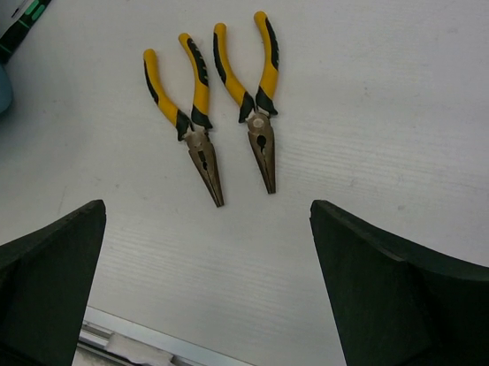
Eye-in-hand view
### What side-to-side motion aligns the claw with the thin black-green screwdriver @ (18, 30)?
left: 21 centimetres

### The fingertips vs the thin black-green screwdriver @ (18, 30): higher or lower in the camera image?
lower

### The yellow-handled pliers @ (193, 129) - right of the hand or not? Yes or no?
no

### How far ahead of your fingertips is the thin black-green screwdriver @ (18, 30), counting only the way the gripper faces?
28 centimetres

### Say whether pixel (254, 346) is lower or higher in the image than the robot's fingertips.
lower

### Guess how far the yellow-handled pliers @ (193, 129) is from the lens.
31 centimetres

